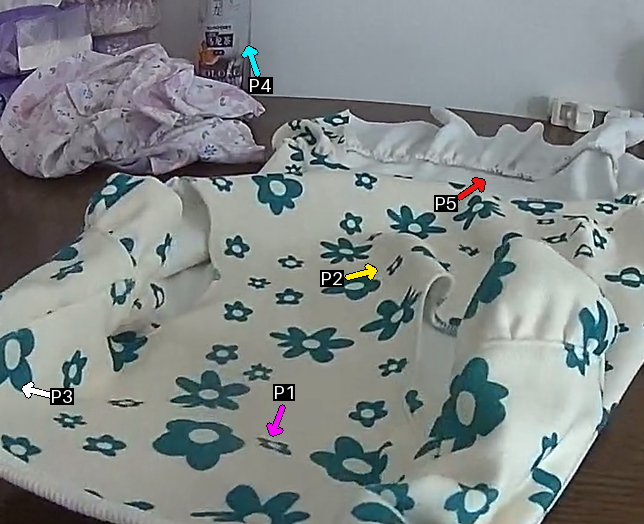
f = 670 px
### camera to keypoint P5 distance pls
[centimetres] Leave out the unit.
50.1

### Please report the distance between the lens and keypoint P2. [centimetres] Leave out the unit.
32.0

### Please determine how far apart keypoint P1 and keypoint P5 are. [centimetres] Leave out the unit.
33.8

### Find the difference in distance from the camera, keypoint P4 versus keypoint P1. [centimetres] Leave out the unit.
58.0

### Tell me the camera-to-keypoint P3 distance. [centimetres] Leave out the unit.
20.5

